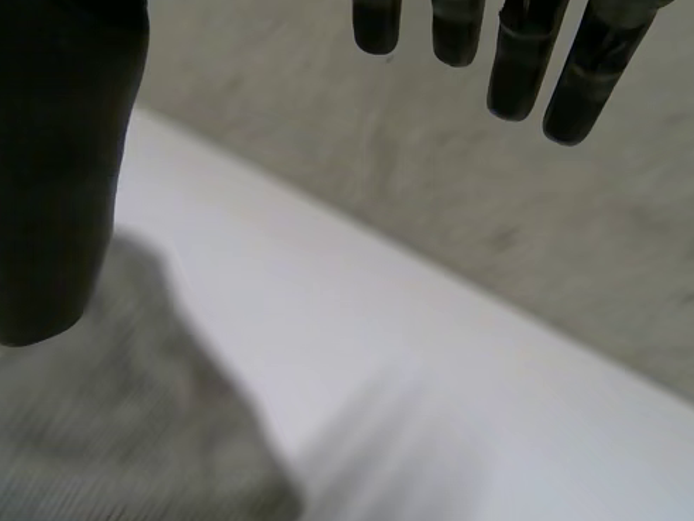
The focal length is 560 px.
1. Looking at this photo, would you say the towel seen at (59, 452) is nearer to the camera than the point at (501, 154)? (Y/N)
Y.
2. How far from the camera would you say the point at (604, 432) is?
489 millimeters.
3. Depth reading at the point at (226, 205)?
634 millimeters.
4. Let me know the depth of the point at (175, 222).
551 millimeters.
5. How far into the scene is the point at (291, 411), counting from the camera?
372 millimeters.
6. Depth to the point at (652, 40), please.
542 millimeters.
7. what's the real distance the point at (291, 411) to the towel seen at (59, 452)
157 millimeters.
